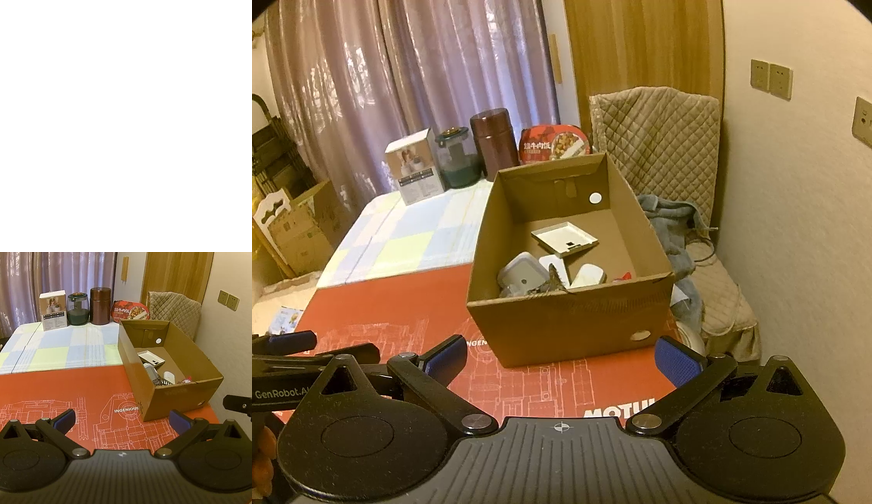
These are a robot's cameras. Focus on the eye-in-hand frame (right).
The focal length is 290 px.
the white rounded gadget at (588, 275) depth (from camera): 449mm
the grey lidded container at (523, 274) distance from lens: 417mm
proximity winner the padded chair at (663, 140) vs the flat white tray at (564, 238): The flat white tray
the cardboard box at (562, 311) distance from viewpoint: 296mm
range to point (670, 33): 604mm
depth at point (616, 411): 310mm
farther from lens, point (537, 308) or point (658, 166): Point (658, 166)
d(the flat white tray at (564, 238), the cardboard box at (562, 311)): 259mm
